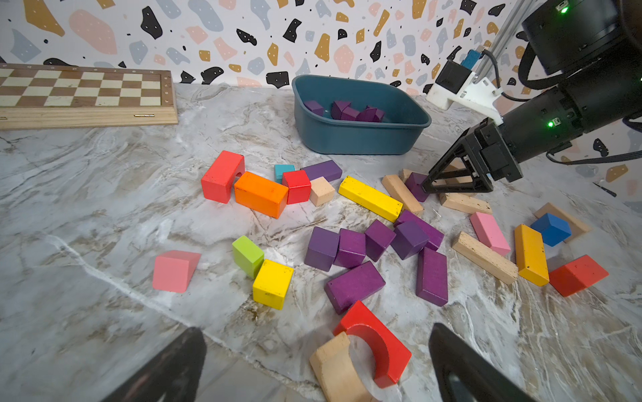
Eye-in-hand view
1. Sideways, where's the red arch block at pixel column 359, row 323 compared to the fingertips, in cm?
3.5cm right, roughly.
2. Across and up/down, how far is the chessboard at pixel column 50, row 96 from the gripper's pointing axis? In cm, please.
Move the gripper 33.7cm left and 7.7cm up.
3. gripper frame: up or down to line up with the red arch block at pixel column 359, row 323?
Go down.
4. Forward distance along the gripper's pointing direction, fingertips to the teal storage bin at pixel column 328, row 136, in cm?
30.2cm in the pointing direction.
